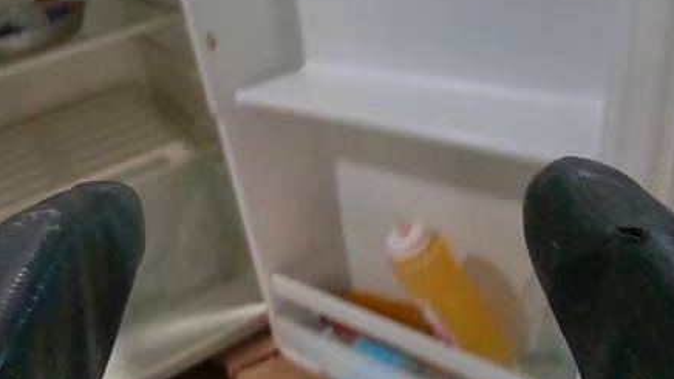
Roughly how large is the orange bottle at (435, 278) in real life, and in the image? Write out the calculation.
True span ~ 15.4 cm
Endpoints: (397, 225), (496, 362)
Span in pixels = sqrt((496 - 397)**2 + (362 - 225)**2) = 169 px
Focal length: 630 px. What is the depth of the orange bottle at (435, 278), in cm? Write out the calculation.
Distance = focal length * true span / span in pixels = 630 * 15.4 / 169 = 57.4 cm
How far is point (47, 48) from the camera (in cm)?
72.8
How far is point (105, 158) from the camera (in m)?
0.81
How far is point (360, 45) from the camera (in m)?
0.55
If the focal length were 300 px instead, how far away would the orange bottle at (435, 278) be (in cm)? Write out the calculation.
Distance = focal length * true span / span in pixels = 300 * 15.4 / 169 = 27.3 cm
